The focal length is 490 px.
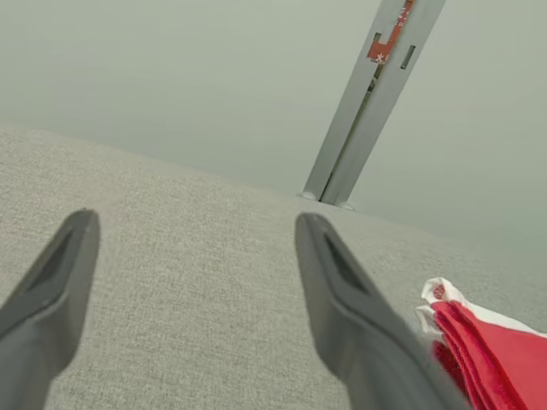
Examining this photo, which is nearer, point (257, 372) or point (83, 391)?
point (83, 391)

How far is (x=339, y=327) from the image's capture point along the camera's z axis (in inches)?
3.26

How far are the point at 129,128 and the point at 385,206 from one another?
1.425ft

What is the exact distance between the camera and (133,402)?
8.65 inches

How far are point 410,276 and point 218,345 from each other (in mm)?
195

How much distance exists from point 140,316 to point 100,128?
0.54 m

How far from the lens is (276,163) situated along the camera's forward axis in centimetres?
78.8

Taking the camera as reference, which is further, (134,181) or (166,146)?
(166,146)

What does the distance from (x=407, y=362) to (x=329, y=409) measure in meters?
0.20

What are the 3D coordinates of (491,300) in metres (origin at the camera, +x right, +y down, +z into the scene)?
(0.167, 0.074, 0.414)

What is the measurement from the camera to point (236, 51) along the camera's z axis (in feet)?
2.29

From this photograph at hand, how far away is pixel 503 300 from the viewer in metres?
0.42

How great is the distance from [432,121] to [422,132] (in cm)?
2.1

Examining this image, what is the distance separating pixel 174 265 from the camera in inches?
12.31

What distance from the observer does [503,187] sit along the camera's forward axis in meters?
0.84

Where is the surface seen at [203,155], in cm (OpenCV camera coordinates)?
(-11.1, -8.1, 77.1)

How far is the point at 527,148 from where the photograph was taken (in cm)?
80.6

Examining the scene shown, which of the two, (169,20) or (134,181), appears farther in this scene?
(169,20)

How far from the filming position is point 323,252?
0.09 metres

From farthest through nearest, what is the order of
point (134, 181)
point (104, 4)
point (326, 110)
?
point (326, 110) → point (104, 4) → point (134, 181)

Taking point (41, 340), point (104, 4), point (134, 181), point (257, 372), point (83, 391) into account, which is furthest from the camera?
point (104, 4)

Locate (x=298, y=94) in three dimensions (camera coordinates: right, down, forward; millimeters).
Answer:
(36, -165, 736)

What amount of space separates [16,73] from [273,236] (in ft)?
1.75
